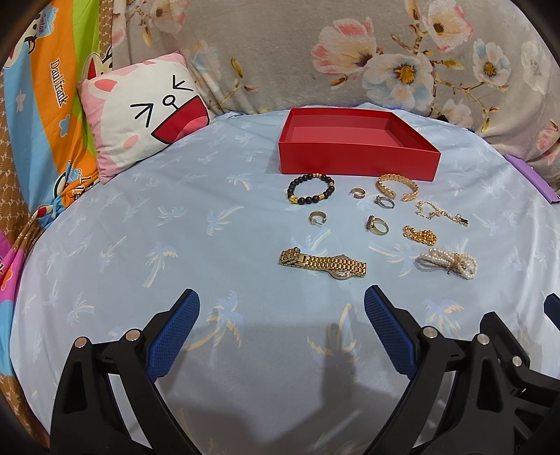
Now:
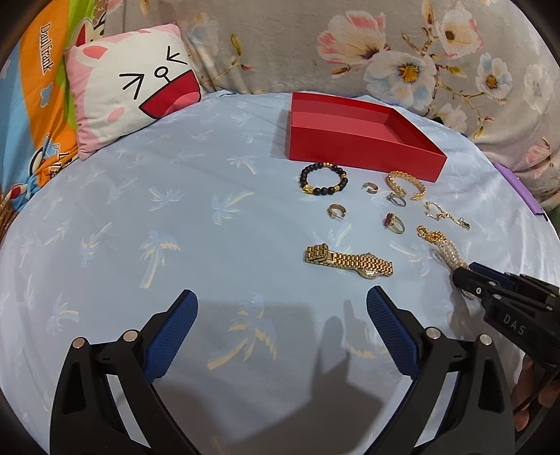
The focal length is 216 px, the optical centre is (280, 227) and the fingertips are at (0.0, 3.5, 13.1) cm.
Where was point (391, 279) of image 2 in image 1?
[364, 279]
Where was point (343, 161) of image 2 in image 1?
[333, 170]
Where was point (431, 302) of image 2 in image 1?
[410, 302]
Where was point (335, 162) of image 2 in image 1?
[324, 172]
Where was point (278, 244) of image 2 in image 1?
[257, 249]
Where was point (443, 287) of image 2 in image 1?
[426, 286]
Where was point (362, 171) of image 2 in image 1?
[353, 178]
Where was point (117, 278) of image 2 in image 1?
[127, 281]
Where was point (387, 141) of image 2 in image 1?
[377, 145]
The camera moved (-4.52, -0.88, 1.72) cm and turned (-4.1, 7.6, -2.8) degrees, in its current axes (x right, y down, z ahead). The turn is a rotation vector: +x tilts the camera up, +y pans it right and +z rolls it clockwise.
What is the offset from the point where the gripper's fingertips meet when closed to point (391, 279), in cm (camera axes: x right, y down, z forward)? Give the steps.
Same point in image 1: (364, 279)
Lens distortion: too large to triangulate
Depth by eye ≈ 15.4 cm
Right of the camera ≈ 9.0 cm
Down from the camera ≈ 4.2 cm
From the fingertips = (right, down, depth) − fingertips = (9.0, 4.2, 15.4) − (0.0, 3.5, 13.1) = (9.0, 0.7, 2.3) cm
Between the fingers? no
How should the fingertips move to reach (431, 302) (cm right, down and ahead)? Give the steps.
Same point in image 1: (410, 302)
Lens distortion: too large to triangulate
Depth by eye ≈ 13.6 cm
Right of the camera ≈ 12.3 cm
Down from the camera ≈ 6.2 cm
From the fingertips = (right, down, depth) − fingertips = (12.3, 6.2, 13.6) − (0.0, 3.5, 13.1) = (12.3, 2.7, 0.5) cm
Between the fingers? no
